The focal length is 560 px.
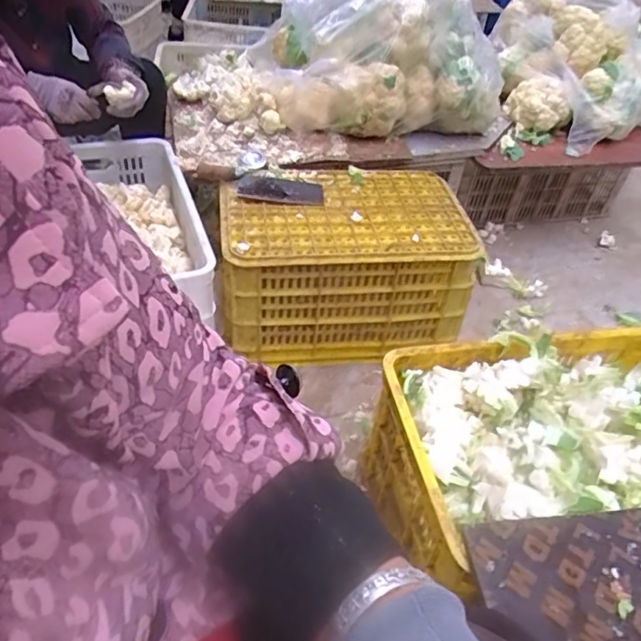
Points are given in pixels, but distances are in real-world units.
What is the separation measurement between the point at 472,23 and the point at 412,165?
36.9 centimetres

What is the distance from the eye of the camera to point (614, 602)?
0.624 metres

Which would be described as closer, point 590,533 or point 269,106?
point 590,533

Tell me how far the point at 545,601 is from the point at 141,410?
1.810 ft

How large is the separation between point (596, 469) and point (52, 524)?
81.3cm

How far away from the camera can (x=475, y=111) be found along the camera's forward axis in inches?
55.31

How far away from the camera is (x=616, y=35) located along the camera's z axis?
69.92 inches

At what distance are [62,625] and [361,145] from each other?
4.280 ft

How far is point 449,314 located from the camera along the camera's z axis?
3.951 ft

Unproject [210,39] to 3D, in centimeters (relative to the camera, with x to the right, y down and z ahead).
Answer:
(-40.1, -102.6, 204.7)

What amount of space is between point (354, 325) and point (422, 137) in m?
0.589

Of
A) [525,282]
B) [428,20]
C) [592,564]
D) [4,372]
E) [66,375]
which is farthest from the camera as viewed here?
[525,282]

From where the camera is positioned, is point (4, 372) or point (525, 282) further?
point (525, 282)

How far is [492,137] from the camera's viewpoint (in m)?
1.537

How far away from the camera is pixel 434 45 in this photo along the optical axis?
4.371 ft

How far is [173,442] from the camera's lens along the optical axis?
31.8 centimetres

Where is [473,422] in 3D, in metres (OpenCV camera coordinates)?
(0.237, 0.158, 0.870)

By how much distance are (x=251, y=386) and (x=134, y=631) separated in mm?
161

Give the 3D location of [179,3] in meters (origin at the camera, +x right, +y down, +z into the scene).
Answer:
(-0.627, -1.414, 2.500)

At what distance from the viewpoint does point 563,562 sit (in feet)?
2.137

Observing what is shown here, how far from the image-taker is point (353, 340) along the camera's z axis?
122.4 centimetres

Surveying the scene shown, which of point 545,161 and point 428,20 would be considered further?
point 545,161

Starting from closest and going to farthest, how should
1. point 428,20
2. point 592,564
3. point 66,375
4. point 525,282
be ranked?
point 66,375 < point 592,564 < point 428,20 < point 525,282
